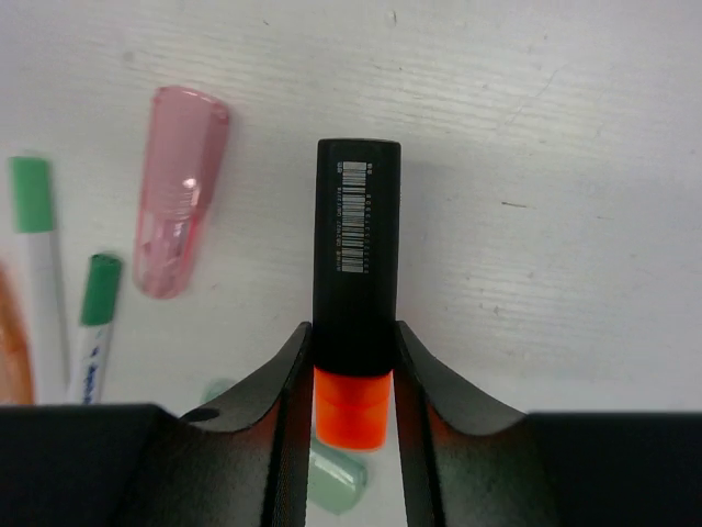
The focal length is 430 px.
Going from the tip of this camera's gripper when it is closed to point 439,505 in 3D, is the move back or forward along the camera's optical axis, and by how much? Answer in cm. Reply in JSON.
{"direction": "back", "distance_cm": 8.7}

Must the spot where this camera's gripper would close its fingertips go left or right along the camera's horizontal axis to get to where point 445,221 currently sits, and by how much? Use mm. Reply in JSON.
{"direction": "right", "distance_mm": 36}

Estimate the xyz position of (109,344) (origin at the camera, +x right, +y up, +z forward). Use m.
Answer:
(-0.116, -0.034, 0.198)

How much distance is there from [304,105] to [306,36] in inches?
0.96

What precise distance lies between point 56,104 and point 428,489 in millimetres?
197

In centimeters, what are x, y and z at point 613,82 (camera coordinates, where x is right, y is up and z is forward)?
(9.2, 6.8, 15.4)

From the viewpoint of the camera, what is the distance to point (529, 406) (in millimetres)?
190

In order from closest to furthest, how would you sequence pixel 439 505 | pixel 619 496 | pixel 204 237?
pixel 619 496 → pixel 439 505 → pixel 204 237

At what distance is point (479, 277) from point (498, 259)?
0.034 ft

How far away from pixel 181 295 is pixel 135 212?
0.04m

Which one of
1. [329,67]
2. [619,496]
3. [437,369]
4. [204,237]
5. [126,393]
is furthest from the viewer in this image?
[126,393]

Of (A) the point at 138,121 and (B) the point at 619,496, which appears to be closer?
(B) the point at 619,496

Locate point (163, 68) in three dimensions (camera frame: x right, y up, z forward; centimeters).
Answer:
(-7.6, 7.8, 16.5)

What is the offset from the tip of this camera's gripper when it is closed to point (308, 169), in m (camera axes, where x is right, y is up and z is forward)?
(-0.019, 0.058, 0.021)

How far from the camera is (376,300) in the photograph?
140 millimetres

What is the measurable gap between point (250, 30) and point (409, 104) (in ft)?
0.21

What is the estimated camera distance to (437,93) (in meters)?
0.16

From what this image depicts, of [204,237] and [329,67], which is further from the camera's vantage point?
[204,237]

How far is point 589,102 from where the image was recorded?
15.6 cm

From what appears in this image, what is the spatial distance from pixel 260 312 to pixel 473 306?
0.09 meters

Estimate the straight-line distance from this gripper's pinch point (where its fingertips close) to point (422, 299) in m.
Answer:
0.04

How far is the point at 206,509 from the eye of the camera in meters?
0.05

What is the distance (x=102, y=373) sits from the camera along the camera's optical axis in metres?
0.20

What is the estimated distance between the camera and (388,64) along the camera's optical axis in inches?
6.24

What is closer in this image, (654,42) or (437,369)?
(437,369)

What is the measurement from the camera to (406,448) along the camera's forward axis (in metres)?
0.10

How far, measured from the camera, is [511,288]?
0.18 metres
